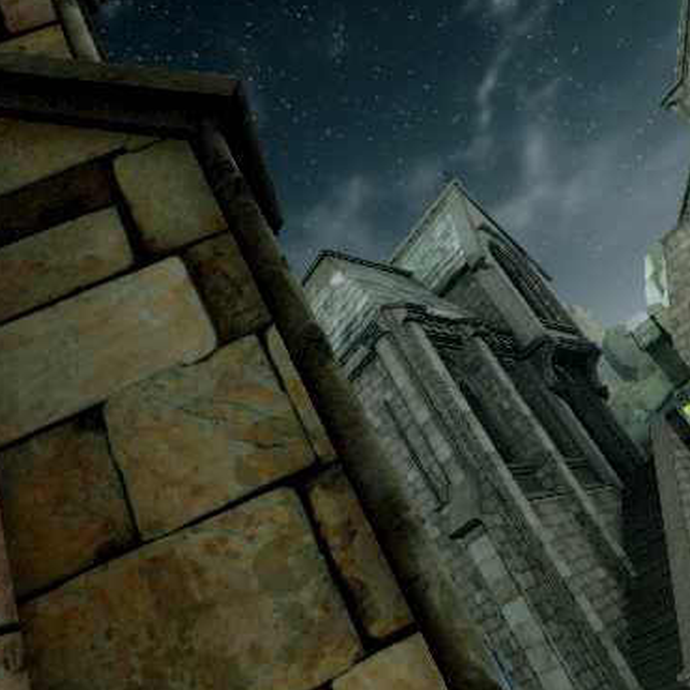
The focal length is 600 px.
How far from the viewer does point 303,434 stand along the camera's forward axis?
5.07 feet

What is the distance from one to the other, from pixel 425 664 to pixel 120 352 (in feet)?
3.88

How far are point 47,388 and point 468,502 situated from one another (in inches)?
515

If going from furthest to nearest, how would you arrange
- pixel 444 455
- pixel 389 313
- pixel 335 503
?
1. pixel 389 313
2. pixel 444 455
3. pixel 335 503

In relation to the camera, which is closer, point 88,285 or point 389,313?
point 88,285

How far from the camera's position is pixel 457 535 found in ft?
44.5

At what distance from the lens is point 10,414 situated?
1698mm

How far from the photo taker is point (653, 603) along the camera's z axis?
13448mm

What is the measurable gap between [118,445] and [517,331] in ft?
69.6

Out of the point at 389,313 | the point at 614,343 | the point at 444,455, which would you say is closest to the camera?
the point at 444,455

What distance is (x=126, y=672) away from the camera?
1.29 meters

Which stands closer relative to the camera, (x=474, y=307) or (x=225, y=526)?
(x=225, y=526)

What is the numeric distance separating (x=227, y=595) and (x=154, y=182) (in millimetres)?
1403

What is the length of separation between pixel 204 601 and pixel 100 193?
142 centimetres

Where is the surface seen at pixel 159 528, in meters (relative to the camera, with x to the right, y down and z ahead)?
(-0.45, 0.46, 1.46)

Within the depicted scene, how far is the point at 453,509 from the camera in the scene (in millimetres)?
14090

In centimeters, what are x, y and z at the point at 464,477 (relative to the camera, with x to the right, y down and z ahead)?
(299, 335, 1444)

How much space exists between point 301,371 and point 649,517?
17.9m

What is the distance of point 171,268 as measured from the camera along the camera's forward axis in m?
1.91

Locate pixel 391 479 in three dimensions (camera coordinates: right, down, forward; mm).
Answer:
(114, 329, 1403)

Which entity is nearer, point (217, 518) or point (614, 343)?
point (217, 518)

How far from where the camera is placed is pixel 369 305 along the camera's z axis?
18.4m

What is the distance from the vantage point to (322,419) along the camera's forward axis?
5.03ft
